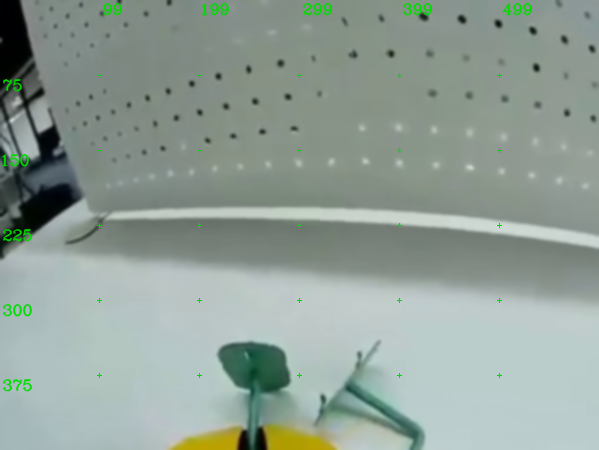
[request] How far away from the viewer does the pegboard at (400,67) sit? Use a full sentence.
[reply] The z-distance from the camera to the pegboard at (400,67) is 0.189 m.
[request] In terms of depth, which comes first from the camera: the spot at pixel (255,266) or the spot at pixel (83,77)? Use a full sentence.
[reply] In this photo, of the spot at pixel (255,266) and the spot at pixel (83,77), the one closer to the camera is the spot at pixel (255,266).
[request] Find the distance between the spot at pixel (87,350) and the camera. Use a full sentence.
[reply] Relative to the camera, the spot at pixel (87,350) sits at a depth of 0.159 m.
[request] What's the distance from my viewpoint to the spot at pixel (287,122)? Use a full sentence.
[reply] The distance from the camera to the spot at pixel (287,122) is 0.234 m.
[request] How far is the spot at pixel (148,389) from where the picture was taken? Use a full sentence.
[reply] The distance between the lens and the spot at pixel (148,389) is 0.132 m.
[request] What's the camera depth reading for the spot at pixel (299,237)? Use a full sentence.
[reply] The estimated depth of the spot at pixel (299,237) from the camera is 0.246 m.
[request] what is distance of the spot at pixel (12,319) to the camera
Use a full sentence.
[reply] The distance from the camera to the spot at pixel (12,319) is 0.196 m.
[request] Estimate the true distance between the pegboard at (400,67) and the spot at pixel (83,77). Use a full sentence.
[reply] The vector from the pegboard at (400,67) to the spot at pixel (83,77) has a length of 0.297 m.
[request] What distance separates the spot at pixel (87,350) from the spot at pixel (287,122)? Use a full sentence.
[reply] The spot at pixel (87,350) and the spot at pixel (287,122) sit about 0.211 m from each other.
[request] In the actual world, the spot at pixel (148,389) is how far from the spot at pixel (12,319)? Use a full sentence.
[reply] Between the spot at pixel (148,389) and the spot at pixel (12,319), the distance is 0.194 m.
